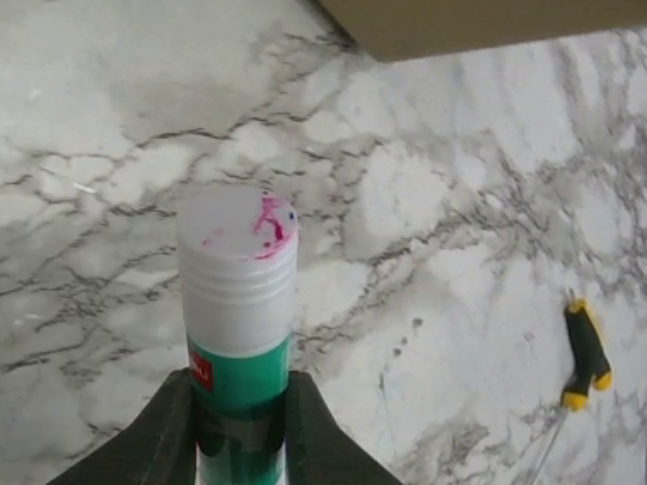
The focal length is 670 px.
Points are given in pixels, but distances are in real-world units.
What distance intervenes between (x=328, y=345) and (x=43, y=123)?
0.141 meters

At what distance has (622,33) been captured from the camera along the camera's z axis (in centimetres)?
51.7

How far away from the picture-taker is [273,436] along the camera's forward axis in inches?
3.99

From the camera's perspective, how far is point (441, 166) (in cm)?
33.4

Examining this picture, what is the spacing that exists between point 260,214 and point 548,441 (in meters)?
0.389

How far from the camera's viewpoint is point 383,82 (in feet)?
0.976

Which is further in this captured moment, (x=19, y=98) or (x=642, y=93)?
(x=642, y=93)

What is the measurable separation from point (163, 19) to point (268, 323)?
0.443 feet

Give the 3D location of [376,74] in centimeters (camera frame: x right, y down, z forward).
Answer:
(2.2, -7.1, 29.3)

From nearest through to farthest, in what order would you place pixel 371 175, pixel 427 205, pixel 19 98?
1. pixel 19 98
2. pixel 371 175
3. pixel 427 205

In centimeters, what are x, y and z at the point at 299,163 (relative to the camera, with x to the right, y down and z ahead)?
(-0.9, -3.0, 25.7)

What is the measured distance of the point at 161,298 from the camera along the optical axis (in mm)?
209

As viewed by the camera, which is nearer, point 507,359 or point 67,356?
point 67,356

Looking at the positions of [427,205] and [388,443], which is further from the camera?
[427,205]

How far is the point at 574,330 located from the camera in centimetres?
45.3

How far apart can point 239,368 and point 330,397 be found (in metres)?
0.163

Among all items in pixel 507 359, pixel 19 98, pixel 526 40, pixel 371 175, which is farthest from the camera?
pixel 507 359

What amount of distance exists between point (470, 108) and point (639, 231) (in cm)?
28.1

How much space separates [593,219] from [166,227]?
36.3 cm

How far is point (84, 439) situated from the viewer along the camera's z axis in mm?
188

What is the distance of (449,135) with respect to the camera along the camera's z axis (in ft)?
1.111

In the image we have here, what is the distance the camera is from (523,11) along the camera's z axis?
22.1cm

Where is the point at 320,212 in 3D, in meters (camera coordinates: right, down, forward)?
(-0.002, -0.011, 0.267)
